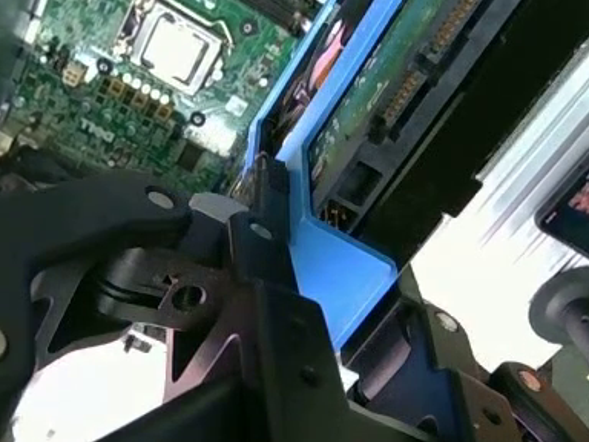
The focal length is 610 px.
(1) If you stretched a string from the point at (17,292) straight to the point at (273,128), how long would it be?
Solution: 156 mm
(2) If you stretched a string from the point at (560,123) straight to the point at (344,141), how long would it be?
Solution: 388 mm
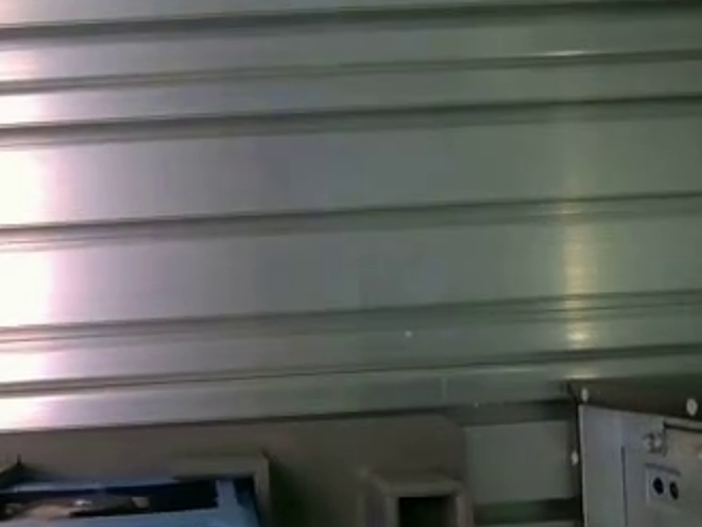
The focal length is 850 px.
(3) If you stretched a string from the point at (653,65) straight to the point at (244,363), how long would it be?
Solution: 204 mm
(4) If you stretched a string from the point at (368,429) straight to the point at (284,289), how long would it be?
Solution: 64 mm
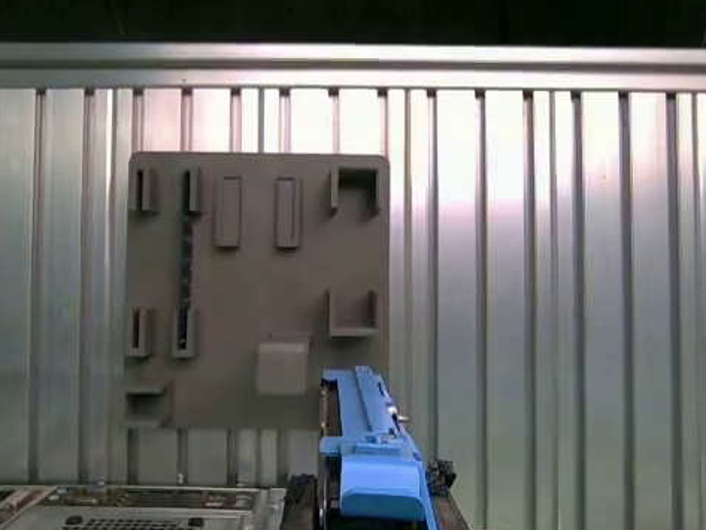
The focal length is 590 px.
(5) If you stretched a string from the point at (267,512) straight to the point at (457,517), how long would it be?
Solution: 322 mm
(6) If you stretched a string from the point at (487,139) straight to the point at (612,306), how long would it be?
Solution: 169 mm
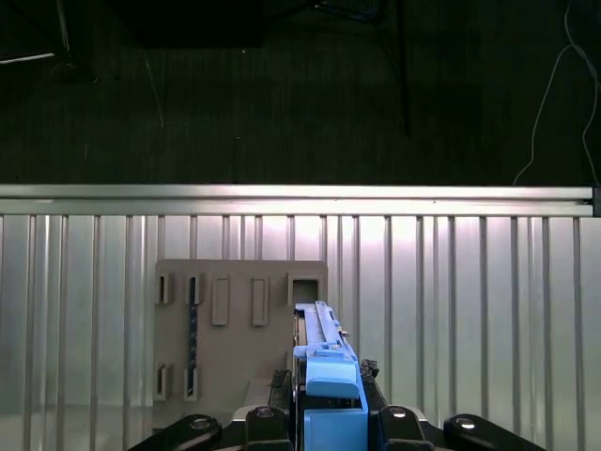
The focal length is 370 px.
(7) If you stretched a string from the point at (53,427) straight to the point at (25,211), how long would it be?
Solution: 262 mm
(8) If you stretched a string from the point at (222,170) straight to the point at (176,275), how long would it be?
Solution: 878 mm
